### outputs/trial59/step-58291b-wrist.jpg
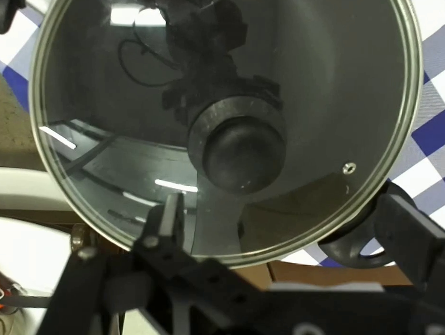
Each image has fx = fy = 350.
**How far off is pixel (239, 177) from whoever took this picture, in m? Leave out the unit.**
0.194

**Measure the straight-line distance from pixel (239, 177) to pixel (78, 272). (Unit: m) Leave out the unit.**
0.111

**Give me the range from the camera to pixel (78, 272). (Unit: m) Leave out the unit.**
0.098

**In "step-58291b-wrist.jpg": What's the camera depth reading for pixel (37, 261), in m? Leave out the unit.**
0.600

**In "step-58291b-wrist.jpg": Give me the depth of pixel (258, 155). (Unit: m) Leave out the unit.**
0.190

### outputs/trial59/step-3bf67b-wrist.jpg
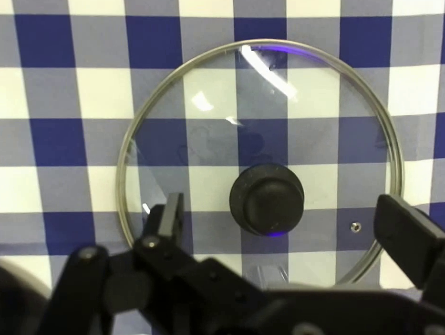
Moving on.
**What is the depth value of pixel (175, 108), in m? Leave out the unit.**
0.294

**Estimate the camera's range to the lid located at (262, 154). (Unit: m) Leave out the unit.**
0.307

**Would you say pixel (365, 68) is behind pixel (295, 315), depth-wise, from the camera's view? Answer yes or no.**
yes

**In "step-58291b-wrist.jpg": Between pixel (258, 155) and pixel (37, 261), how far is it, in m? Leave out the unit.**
0.559

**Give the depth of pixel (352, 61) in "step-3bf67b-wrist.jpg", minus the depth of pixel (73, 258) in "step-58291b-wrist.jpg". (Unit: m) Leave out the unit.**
0.191

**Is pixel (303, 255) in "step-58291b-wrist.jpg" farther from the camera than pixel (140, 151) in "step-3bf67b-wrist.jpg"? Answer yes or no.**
yes

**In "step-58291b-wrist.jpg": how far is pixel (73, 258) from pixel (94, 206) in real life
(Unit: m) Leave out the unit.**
0.164

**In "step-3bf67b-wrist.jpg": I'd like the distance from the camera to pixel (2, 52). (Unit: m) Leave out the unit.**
0.277

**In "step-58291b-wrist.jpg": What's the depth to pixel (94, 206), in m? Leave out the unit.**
0.260

